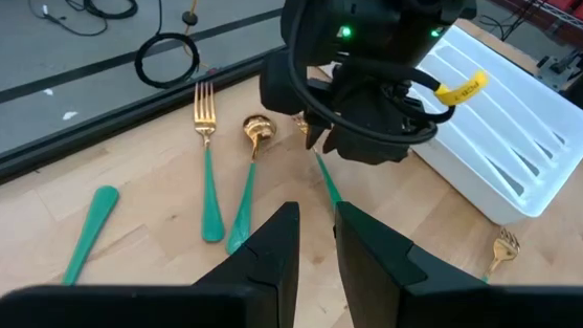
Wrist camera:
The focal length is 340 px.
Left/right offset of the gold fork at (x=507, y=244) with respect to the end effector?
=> Measured left/right from the fingertips, the gold fork at (x=507, y=244) sits 24.4 cm to the right.
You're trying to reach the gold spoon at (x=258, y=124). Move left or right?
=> The lateral correction needed for the gold spoon at (x=258, y=124) is to the left.
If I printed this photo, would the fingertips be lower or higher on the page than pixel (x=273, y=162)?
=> In the photo, the fingertips appear lower than pixel (x=273, y=162).
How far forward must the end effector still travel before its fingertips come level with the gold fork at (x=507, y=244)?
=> The axial distance from the jaws to the gold fork at (x=507, y=244) is 23.6 cm.
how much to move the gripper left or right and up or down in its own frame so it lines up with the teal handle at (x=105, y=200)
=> Aligning the claw with the teal handle at (x=105, y=200) in gripper coordinates takes 18.7 cm to the left and 9.2 cm down.
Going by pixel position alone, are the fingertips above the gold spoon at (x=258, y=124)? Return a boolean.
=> False.
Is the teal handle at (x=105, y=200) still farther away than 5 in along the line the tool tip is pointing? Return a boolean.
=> True
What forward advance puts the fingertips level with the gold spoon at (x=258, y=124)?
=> Measured along the approach axis, the fingertips are short of the gold spoon at (x=258, y=124) by 32.2 cm.
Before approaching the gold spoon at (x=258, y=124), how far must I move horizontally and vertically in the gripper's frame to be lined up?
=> The in-plane displacement from the gripper axis to the gold spoon at (x=258, y=124) amounts to 4.6 cm to the left and 4.5 cm down.
